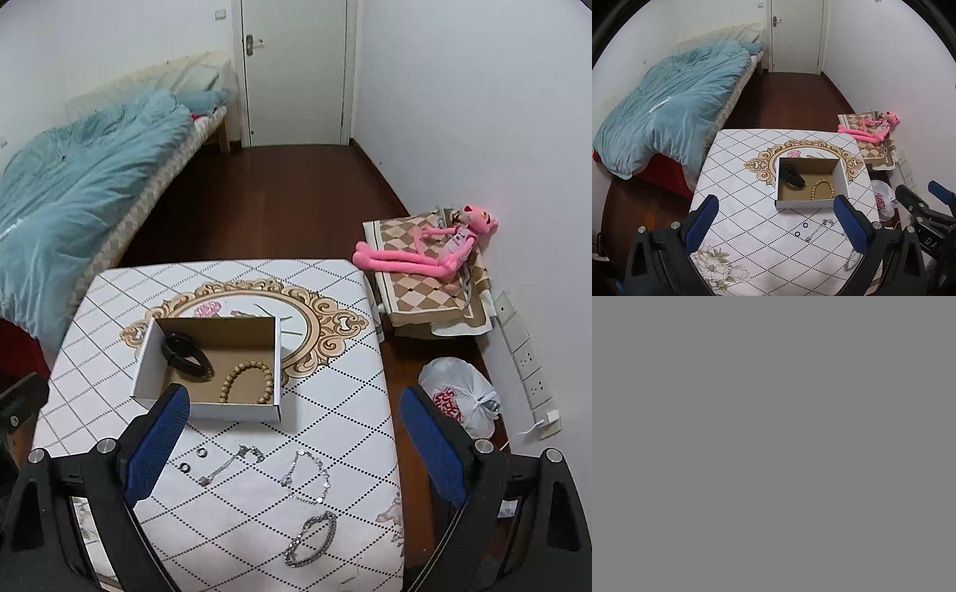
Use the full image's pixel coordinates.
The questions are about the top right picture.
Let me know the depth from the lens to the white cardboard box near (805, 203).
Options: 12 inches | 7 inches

12 inches

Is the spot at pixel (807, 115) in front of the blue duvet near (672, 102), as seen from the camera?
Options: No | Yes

No

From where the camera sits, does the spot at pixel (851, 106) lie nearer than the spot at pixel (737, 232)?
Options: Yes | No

No

